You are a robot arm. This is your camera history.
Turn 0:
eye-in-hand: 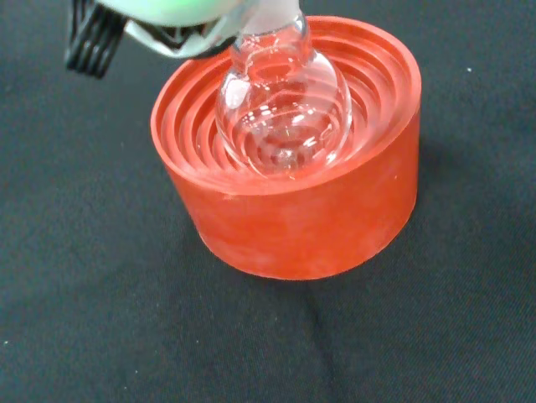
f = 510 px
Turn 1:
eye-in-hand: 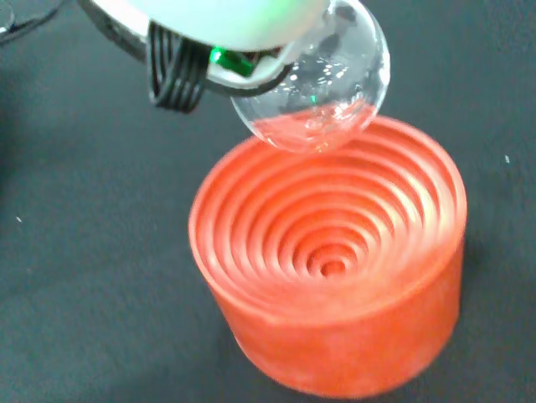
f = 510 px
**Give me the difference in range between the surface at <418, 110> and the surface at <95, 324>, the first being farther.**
5.4 cm, approximately.

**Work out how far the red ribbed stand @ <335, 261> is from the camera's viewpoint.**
It's 20.7 cm away.

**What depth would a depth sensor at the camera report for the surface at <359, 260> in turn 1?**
About 20.0 cm.

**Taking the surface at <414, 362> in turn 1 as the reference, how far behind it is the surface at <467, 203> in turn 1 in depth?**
Depth difference is 5.3 cm.

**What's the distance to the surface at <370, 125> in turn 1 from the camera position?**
The depth is 20.0 cm.

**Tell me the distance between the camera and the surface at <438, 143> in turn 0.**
I'd say 21.7 cm.

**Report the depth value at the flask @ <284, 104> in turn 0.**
Roughly 17.1 cm.

